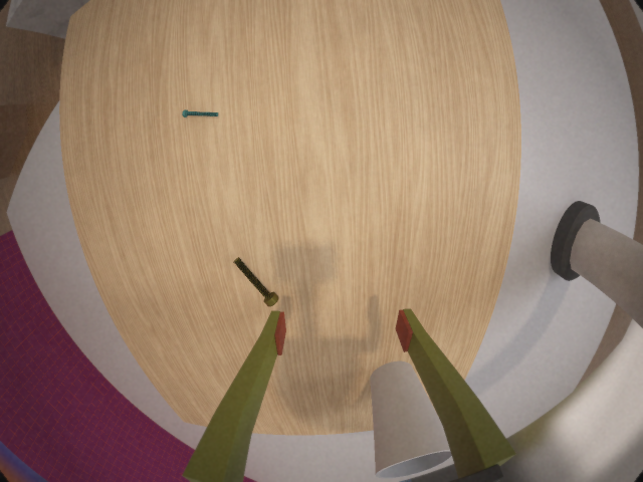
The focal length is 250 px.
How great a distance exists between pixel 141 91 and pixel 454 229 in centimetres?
26.4

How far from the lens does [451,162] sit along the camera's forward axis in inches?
5.96

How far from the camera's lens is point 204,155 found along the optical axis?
147 mm

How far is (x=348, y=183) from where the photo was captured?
0.16 m

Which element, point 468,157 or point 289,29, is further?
point 468,157

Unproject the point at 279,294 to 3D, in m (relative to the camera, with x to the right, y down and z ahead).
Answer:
(-0.033, 0.042, 0.187)

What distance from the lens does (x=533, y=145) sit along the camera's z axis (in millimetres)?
143

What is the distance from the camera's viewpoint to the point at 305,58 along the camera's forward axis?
0.13 meters

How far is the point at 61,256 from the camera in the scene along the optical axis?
173mm

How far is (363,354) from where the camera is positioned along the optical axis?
21.4cm

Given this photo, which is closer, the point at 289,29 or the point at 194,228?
the point at 289,29

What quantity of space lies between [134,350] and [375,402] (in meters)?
0.28

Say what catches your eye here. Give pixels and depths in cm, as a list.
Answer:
- bolt (253, 278): 17.3 cm
- cup (404, 424): 14.7 cm

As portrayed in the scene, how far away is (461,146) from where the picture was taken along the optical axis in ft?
0.48

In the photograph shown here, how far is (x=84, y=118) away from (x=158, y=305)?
0.628 ft

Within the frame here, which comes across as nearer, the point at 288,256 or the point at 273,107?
the point at 273,107

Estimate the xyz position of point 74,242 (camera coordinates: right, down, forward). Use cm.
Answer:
(-26.4, 0.2, 16.8)

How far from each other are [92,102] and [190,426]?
46.3 cm
